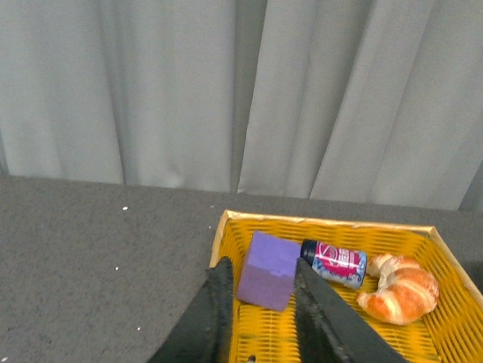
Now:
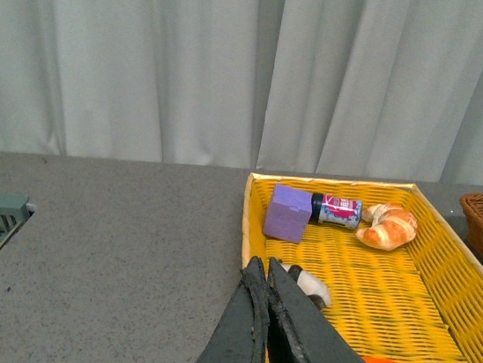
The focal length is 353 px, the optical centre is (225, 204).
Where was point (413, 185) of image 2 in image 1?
[432, 229]
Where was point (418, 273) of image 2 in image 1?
[439, 359]
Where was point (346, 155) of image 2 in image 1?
[348, 178]
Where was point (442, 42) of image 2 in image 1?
[476, 42]
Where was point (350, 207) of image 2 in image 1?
[351, 262]
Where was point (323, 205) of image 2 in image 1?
[315, 257]
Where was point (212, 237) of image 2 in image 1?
[172, 299]
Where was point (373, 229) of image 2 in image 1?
[380, 296]
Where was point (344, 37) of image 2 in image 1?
[348, 34]
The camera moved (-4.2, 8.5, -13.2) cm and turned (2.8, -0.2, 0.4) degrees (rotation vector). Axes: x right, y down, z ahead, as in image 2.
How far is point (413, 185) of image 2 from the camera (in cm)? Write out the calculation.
Same point in image 1: (432, 229)
Lens distortion: small
With the camera's turn undone = (432, 229) rotated by (-2.8, 0.2, -0.4) degrees = (435, 245)
Shift in y = 245 - 185 = 60 px
Pixels from centre = 245 - 204 = 41 px
Depth = (focal length * move down - pixels from centre * move ahead) / shift = (353 * 8.5 - 41 * (-13.2)) / 60 = (3000.5 - (-541.2)) / 60 = 3541.7 / 60 = 59.0 cm
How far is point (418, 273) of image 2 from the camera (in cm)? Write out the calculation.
Same point in image 1: (439, 359)
Lens distortion: small
With the camera's turn undone = (439, 359) rotated by (-2.8, 0.2, -0.4) degrees = (447, 379)
Shift in y = 379 - 273 = 106 px
Pixels from centre = 379 - 204 = 175 px
Depth = (focal length * move down - pixels from centre * move ahead) / shift = (353 * 8.5 - 175 * (-13.2)) / 106 = (3000.5 - (-2310)) / 106 = 5310.5 / 106 = 50.1 cm
